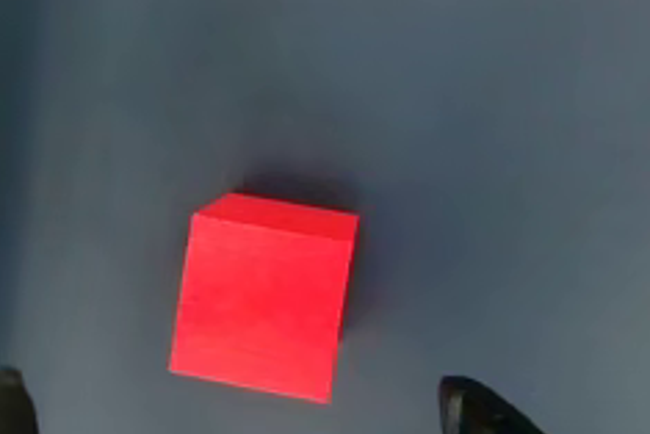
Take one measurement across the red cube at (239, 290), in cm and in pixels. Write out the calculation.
Actual size ≈ 3.5 cm
Edges: (182, 281), (343, 308)
Size in pixels = √((343 - 182)² + (308 - 281)²) = 163 px
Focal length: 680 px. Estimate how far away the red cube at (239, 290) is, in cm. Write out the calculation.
Depth = focal length · actual size / size in pixels = 680 · 3.5 / 163 = 14.6 cm
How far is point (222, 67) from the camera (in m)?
0.182
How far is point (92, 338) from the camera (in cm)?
19.3
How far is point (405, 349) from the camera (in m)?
0.187
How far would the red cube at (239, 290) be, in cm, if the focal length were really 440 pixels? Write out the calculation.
Depth = focal length · actual size / size in pixels = 440 · 3.5 / 163 = 9.4 cm
